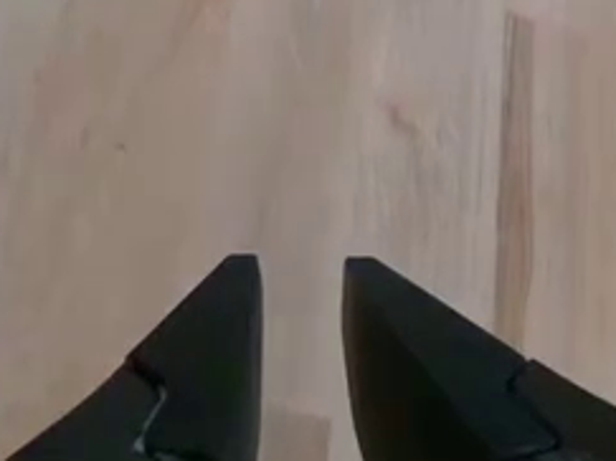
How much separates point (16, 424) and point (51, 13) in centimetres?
10.7

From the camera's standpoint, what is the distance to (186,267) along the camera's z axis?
21.1 cm

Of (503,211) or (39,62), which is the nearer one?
(39,62)

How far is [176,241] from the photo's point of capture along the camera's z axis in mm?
212

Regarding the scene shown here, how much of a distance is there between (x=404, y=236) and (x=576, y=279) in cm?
5.5

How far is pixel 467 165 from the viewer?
0.247 m

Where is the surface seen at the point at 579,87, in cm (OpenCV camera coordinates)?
(8.6, -4.6, 26.9)

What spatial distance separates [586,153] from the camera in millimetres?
263

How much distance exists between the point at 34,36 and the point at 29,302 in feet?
0.234

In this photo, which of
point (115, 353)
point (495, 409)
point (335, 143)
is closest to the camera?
point (495, 409)

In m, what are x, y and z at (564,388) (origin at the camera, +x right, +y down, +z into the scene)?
(0.022, 0.014, 0.075)

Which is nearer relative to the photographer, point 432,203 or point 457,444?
point 457,444

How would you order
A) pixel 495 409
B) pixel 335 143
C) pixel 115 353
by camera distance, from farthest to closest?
1. pixel 335 143
2. pixel 115 353
3. pixel 495 409

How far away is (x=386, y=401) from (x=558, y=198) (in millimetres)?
179

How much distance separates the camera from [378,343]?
9.3 centimetres

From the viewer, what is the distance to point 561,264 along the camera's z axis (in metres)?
0.249

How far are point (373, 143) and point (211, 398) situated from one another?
17.7 cm

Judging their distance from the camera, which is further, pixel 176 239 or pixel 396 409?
pixel 176 239

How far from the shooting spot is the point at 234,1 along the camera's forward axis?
235mm

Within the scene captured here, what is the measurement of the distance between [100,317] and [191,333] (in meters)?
0.127

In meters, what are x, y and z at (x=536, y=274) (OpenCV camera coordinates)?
(0.065, 0.012, 0.245)

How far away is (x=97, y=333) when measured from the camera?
19.9 centimetres

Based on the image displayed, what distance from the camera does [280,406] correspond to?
0.210 m
